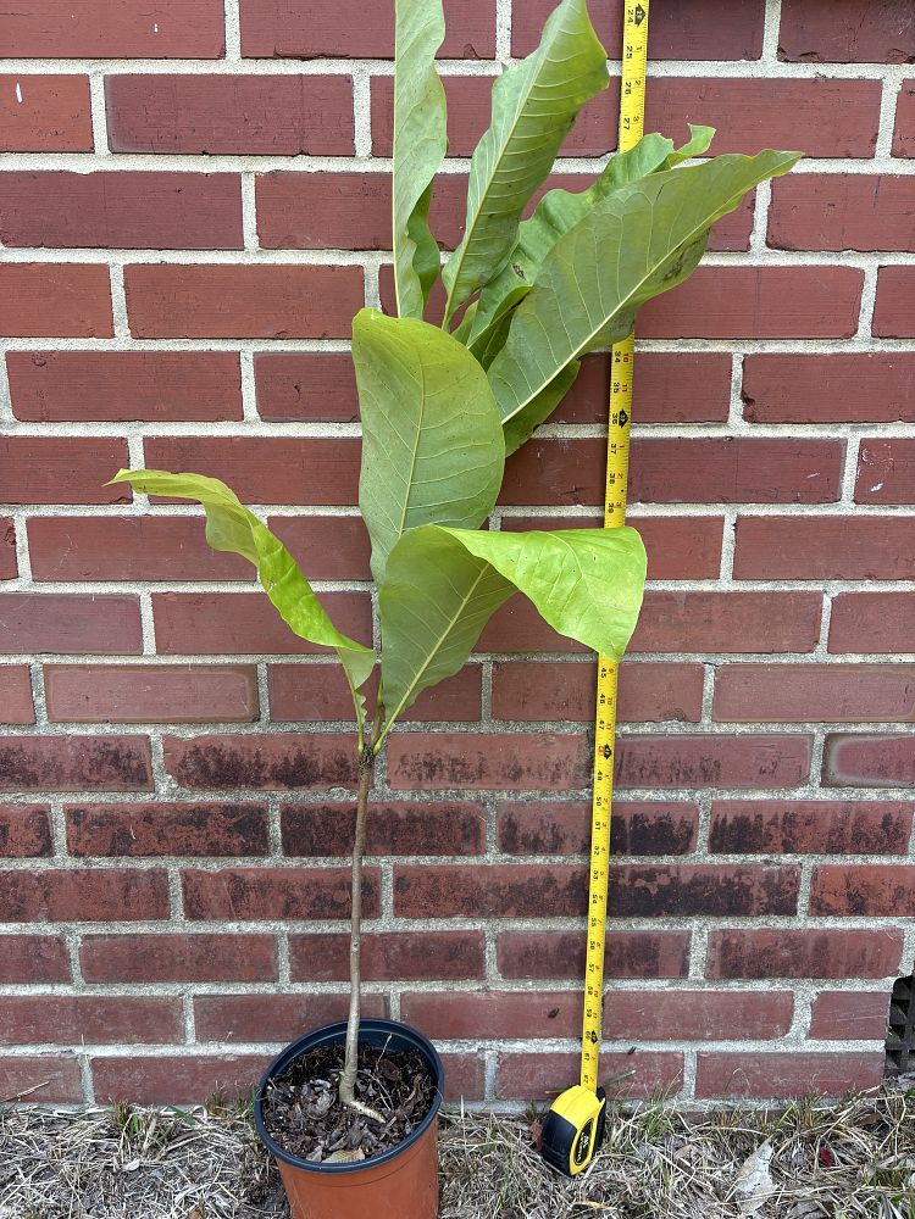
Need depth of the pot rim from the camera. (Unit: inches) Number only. 46.4
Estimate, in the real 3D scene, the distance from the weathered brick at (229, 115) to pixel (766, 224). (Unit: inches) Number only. 18.7
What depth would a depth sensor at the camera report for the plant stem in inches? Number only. 42.8
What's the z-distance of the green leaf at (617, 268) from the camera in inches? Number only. 36.1
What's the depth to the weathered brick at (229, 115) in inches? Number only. 42.1
